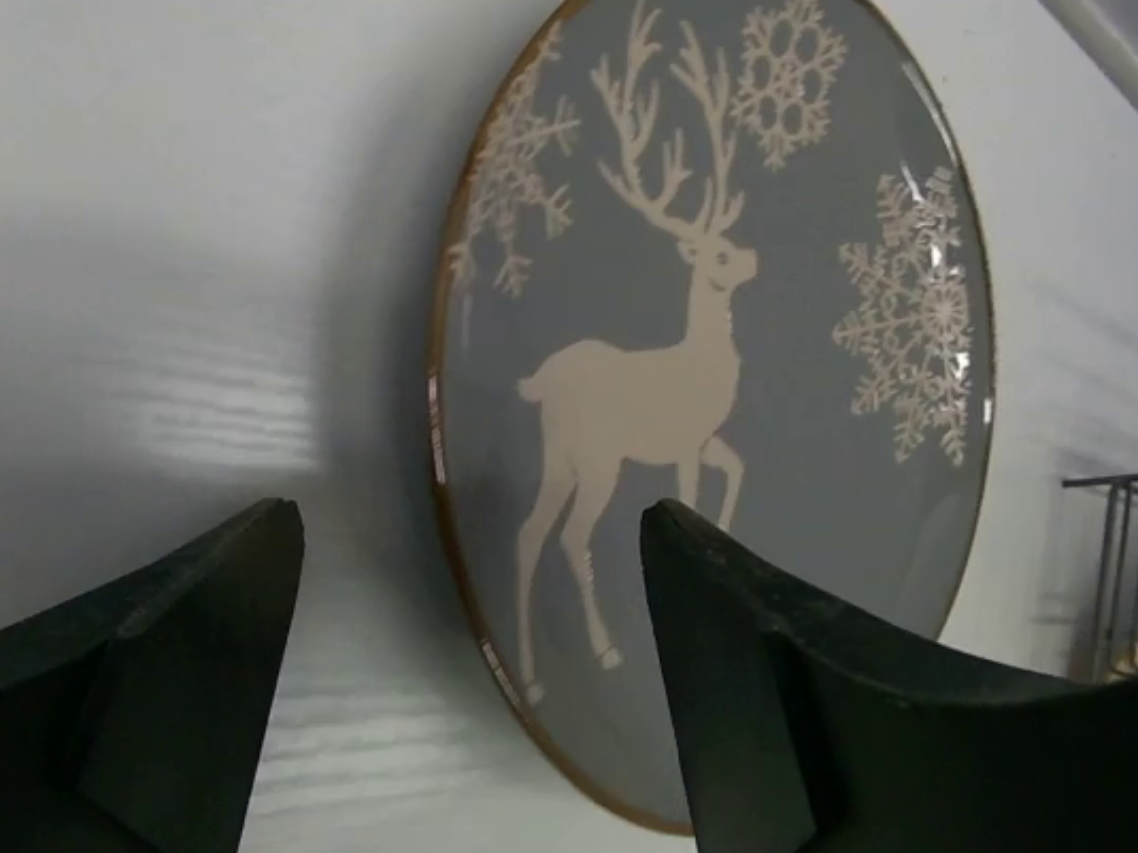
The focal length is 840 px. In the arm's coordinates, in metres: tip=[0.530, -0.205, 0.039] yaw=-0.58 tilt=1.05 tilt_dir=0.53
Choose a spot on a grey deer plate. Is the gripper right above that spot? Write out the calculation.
Grey deer plate: at (715, 300)
Going straight down, the gripper lands at: (457, 514)
Gap right in the image ~ 0.077 m
Gap up in the image ~ 0.046 m
Image right, in the arm's axes = (cos(yaw), sin(yaw)) = (cos(-0.58), sin(-0.58)) = (0.836, -0.548)
Image up, in the arm's axes = (-sin(yaw), cos(yaw)) = (0.548, 0.836)
Move = gap right * image right + gap up * image up = 0.077 * (0.836, -0.548) + 0.046 * (0.548, 0.836) = (0.090, -0.004) m
Target = tip + move = (0.530, -0.205) + (0.090, -0.004) = (0.620, -0.209) m
Length of the move = sqrt(0.090**2 + (-0.004)**2) = 0.090 m
Lined up (within 0.02 m)? 0.090 >= 0.02, so no
